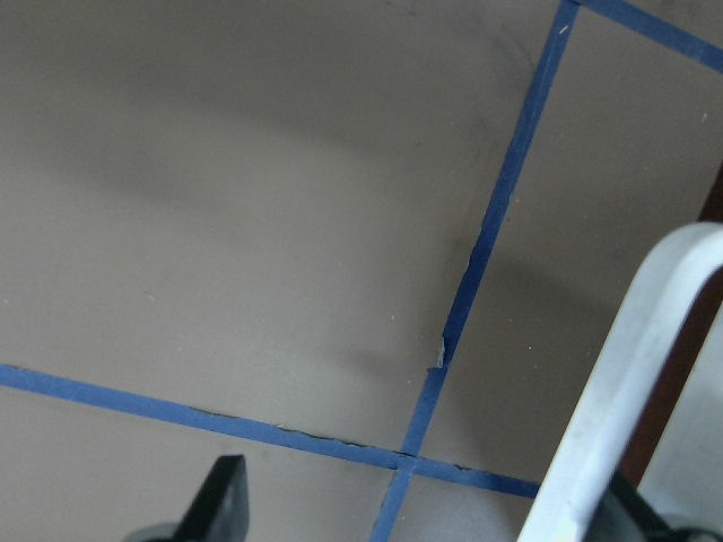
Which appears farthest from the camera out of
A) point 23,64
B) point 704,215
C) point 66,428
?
point 704,215

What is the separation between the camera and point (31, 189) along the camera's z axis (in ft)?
0.70

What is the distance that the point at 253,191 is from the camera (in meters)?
0.23

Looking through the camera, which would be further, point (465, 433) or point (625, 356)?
point (465, 433)

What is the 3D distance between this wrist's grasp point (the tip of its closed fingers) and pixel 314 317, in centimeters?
10.1

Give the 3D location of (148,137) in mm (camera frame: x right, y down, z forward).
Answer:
(-92, -55, 219)

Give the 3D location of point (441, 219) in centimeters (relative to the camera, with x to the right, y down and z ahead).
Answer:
(3.5, -2.3, 24.8)

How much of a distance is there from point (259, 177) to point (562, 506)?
17.0cm

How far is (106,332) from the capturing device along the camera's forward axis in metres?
0.23

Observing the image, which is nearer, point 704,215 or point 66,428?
point 66,428

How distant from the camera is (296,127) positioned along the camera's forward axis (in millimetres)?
228

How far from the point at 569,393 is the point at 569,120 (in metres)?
0.14

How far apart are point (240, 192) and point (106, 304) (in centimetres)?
7.7

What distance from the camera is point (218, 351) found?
0.795 feet

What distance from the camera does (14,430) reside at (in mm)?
234

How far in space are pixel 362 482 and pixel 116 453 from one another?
0.12 metres

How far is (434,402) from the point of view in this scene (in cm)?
26.8

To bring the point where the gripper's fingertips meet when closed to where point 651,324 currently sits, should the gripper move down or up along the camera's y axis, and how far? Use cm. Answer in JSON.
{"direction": "up", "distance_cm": 4.5}

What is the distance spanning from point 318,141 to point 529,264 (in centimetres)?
12.0

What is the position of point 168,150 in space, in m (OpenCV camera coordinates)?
(-0.084, -0.050, 0.221)

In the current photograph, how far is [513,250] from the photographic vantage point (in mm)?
258

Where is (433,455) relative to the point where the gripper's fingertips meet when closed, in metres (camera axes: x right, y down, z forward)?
(0.023, 0.039, 0.115)

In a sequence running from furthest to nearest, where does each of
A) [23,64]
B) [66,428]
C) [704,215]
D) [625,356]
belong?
[704,215] → [66,428] → [23,64] → [625,356]

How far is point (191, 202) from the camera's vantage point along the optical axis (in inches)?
8.93

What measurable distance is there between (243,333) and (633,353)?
0.17 m

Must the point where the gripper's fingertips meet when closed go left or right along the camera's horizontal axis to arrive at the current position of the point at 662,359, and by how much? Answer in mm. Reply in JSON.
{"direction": "right", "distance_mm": 70}
